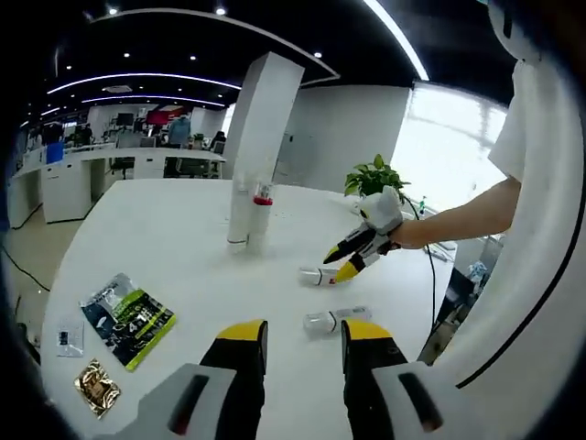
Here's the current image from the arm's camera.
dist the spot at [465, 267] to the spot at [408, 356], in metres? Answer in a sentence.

The spot at [408, 356] lies at a distance from the spot at [465, 267] of about 2.02 m.

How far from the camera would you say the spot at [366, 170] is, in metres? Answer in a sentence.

The scene depth at the spot at [366, 170] is 1.20 m.

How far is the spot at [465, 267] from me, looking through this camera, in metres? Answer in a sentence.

From where the picture was taken, the spot at [465, 267] is about 1.50 m away.

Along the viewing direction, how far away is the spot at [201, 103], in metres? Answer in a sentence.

The spot at [201, 103] appears at a camera distance of 4.30 m.

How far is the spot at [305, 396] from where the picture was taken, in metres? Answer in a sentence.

The scene depth at the spot at [305, 396] is 0.17 m.

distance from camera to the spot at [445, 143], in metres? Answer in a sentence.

The spot at [445, 143] appears at a camera distance of 1.70 m.

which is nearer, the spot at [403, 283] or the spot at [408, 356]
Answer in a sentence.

Comparing how far the spot at [403, 283] and the spot at [408, 356] are from the camera, the nearer is the spot at [408, 356].

